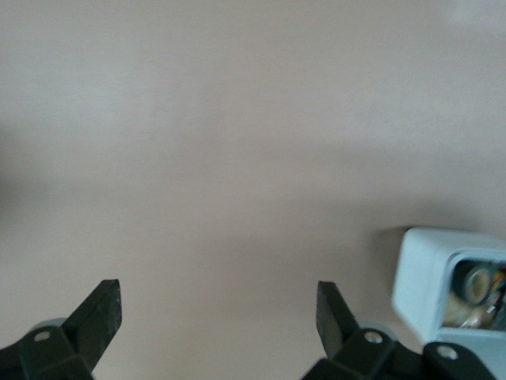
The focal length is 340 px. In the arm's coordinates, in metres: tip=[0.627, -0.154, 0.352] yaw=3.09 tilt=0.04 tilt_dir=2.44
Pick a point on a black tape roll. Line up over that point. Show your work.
Black tape roll: pixel (473, 276)
Spot straight below the gripper: (226, 191)
Error right in the picture ≈ 0.322 m
Error up in the picture ≈ -0.104 m
Picture right, in the arm's axes = (cos(yaw), sin(yaw)) = (cos(3.09), sin(3.09)) = (-0.999, 0.052)
Picture up, in the arm's axes = (-sin(yaw), cos(yaw)) = (-0.052, -0.999)
Move = error right · picture right + error up · picture up = 0.322 · (-0.999, 0.052) + (-0.104) · (-0.052, -0.999) = (-0.316, 0.121) m
New position = tip + move = (0.627, -0.154) + (-0.316, 0.121) = (0.311, -0.033) m
Distance to move = √((-0.316)² + 0.121²) = 0.338 m
Lined up before the move (within 0.02 m)? 0.338 ≥ 0.02, so no
